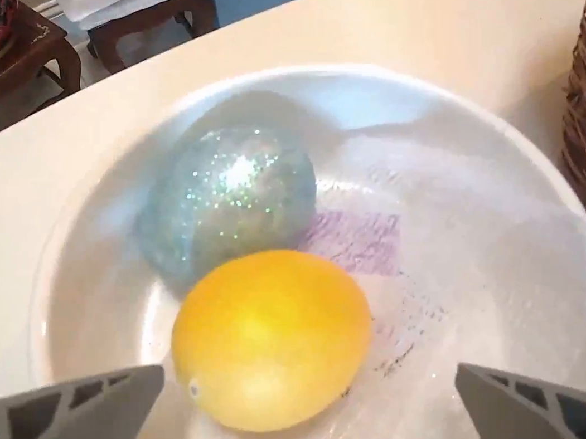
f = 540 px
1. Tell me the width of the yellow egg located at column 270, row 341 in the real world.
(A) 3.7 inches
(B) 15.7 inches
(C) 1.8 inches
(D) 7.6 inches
(C) 1.8 inches
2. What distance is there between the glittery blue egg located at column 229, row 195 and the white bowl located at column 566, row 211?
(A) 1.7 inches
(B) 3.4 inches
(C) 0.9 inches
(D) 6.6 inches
(B) 3.4 inches
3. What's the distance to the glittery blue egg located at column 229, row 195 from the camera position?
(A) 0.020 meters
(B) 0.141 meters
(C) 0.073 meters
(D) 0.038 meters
(B) 0.141 meters
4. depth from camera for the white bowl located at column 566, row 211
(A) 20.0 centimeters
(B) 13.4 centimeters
(B) 13.4 centimeters
